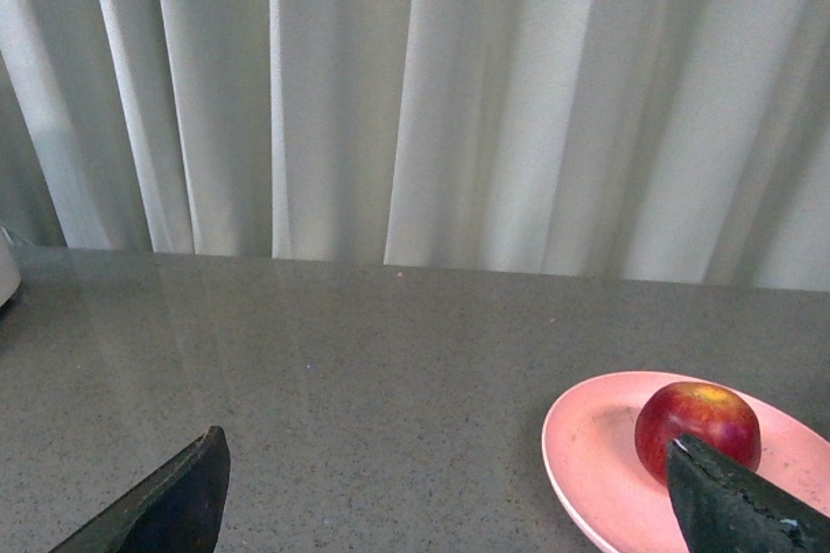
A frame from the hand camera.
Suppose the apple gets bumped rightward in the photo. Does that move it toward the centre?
no
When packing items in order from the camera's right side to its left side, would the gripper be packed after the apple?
yes
